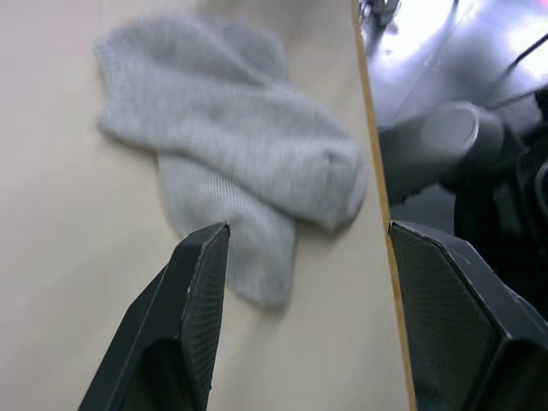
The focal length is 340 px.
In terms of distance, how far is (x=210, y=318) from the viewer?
72 millimetres

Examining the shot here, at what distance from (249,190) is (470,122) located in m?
0.303

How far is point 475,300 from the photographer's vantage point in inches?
2.44

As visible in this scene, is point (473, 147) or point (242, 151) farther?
point (473, 147)

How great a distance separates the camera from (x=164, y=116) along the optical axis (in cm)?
19.1

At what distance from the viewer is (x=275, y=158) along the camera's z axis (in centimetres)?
18.2

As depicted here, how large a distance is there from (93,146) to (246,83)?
0.323 feet

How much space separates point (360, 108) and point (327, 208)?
8.6cm

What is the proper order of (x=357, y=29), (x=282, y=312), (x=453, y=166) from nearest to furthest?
(x=282, y=312)
(x=357, y=29)
(x=453, y=166)

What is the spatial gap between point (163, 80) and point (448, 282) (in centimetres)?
19.5

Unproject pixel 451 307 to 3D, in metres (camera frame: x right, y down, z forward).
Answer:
(0.036, 0.021, 0.068)

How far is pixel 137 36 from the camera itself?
0.223 meters

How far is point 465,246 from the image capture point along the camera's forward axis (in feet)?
0.244

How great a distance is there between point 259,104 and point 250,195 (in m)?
0.067

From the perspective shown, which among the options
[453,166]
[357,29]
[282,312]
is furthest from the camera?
[453,166]

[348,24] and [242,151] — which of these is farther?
[348,24]

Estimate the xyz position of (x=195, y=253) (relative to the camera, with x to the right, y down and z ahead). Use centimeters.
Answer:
(-1.7, 1.1, 7.4)

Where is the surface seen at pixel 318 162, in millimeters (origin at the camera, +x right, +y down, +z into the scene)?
(24, -23, 186)

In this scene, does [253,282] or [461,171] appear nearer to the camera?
[253,282]

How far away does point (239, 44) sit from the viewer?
0.762ft

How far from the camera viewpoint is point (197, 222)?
0.165 meters

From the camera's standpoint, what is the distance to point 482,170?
14.74 inches

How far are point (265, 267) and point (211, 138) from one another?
0.076 metres
